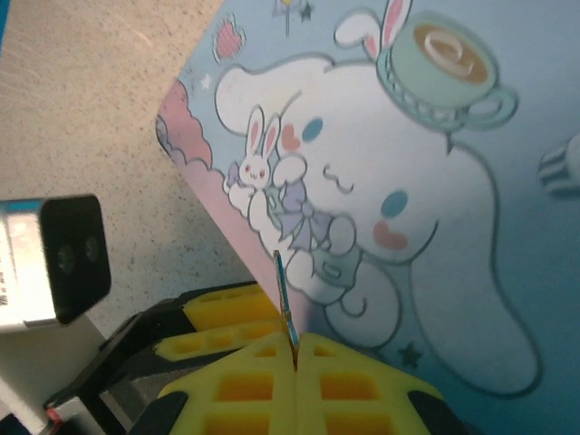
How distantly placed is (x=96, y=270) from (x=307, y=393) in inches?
4.42

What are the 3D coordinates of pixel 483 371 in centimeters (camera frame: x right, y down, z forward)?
(4.1, 3.2, 7.4)

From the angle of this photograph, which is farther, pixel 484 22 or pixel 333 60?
pixel 333 60

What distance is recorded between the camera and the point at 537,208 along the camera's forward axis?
0.07m

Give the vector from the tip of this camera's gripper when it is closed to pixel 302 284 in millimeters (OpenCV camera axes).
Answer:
(2, -17, 9)

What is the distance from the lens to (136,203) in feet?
0.91

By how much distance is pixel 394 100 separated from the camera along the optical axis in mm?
94

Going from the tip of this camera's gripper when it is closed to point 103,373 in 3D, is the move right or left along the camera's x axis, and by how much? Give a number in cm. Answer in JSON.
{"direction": "left", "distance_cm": 6.5}

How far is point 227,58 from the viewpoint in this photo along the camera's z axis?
0.13 m

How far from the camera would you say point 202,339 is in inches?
4.82

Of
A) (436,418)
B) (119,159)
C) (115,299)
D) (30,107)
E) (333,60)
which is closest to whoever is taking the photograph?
(436,418)

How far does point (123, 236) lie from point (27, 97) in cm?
28.6

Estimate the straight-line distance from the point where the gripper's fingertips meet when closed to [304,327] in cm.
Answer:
0.9

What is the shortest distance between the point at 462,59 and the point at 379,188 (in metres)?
0.04

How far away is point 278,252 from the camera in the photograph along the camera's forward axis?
105 millimetres

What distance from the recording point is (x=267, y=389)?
7.2 cm

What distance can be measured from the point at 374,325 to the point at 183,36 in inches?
10.62

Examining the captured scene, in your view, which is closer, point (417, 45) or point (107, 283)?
point (417, 45)

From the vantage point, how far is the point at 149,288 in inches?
10.03

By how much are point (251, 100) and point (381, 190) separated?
57mm

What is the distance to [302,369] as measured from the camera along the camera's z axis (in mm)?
72

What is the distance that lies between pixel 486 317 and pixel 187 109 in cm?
12.3

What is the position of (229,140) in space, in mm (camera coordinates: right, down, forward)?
(-22, -29, 125)

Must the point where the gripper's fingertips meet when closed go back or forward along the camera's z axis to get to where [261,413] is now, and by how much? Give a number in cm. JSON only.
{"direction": "back", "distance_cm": 3.4}

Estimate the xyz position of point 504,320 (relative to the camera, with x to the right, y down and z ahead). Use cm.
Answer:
(4.5, 2.1, 7.4)

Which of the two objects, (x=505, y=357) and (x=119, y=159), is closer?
(x=505, y=357)

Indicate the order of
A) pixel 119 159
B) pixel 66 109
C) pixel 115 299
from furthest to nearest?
1. pixel 66 109
2. pixel 119 159
3. pixel 115 299
